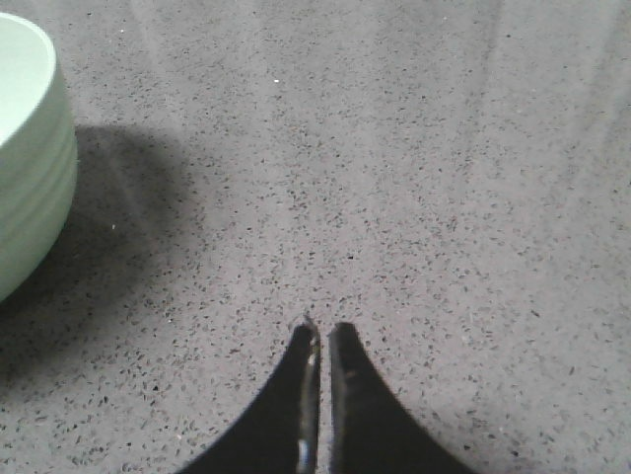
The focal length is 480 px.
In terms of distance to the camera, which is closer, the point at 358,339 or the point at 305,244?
the point at 358,339

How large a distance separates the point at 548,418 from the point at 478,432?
28 millimetres

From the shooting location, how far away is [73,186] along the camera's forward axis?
0.765ft

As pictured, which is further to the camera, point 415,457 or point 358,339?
point 358,339

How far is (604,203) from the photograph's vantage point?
0.261 metres

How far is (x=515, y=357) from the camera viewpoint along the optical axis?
204 millimetres

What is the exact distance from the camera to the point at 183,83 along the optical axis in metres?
0.377

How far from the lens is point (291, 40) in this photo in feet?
1.353

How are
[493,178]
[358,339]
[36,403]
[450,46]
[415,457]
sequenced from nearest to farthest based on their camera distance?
[415,457], [358,339], [36,403], [493,178], [450,46]

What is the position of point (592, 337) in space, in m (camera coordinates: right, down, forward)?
(0.117, 0.047, 0.208)

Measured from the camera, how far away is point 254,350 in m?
0.215

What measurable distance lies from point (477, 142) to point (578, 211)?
0.243ft

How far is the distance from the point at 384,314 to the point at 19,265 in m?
0.158

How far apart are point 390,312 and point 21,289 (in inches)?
7.31

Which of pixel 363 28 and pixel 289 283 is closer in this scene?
pixel 289 283

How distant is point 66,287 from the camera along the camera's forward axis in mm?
246

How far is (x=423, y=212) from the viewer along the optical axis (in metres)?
0.265

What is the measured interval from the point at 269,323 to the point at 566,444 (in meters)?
0.127

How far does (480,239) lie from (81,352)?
0.199 metres

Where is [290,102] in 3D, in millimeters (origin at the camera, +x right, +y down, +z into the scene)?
(-21, -90, 350)

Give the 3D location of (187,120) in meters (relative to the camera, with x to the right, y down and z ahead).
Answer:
(-0.093, -0.075, 0.342)

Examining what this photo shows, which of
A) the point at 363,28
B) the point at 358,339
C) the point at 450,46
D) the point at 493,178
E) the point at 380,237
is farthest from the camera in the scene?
the point at 363,28

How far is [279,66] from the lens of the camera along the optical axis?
385mm
